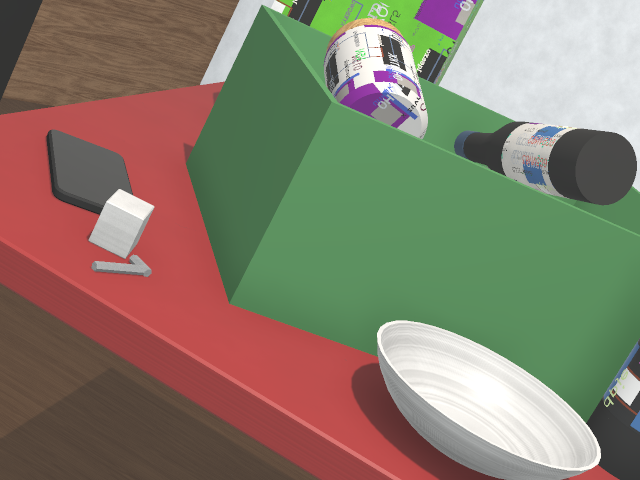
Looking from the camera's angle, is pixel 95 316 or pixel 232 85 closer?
pixel 95 316

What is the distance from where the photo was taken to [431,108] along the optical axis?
1.185 m

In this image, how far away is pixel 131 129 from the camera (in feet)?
3.871

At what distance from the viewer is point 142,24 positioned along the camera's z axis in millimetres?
4205

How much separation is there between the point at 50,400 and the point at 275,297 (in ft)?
5.181

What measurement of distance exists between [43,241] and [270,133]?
0.684 feet

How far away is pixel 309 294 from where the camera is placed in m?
0.906

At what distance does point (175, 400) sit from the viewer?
2619 millimetres

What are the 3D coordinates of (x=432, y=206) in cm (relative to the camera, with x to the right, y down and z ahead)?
(8.4, -2.5, 89.7)

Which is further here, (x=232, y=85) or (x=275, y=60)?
(x=232, y=85)

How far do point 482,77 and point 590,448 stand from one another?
3122 millimetres

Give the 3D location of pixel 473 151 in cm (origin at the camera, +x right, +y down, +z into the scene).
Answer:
(14.7, -8.5, 115.1)

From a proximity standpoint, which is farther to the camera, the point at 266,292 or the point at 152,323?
the point at 266,292

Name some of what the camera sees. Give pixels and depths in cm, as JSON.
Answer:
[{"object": "phone", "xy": [84, 171], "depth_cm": 98.0}, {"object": "block", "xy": [121, 223], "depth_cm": 86.9}]

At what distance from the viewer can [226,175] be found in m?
1.021

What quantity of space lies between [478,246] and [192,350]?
25.0cm

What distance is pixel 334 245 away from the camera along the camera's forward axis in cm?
89.3

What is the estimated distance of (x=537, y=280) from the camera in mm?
943
